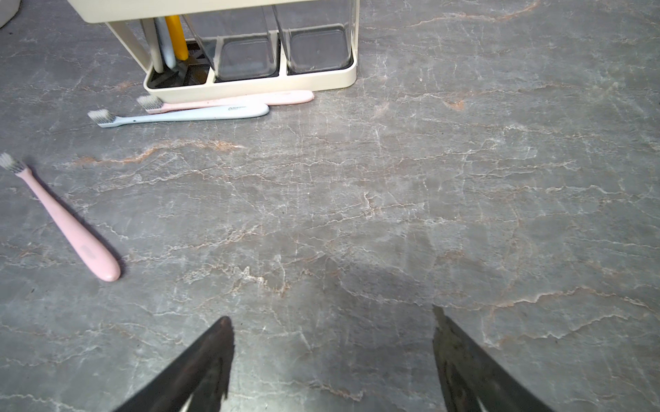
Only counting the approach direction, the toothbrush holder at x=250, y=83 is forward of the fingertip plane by 20.7 cm.
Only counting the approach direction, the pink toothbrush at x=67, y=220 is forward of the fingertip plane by 10.8 cm.
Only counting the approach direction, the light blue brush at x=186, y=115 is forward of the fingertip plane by 19.1 cm.
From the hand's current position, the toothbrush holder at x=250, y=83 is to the left.
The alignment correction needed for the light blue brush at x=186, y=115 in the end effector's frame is 15.5 cm to the left and 5.4 cm up.
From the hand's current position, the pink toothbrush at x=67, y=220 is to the left.
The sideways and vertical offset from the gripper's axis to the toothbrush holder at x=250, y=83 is 8.9 cm to the left and 8.2 cm up.
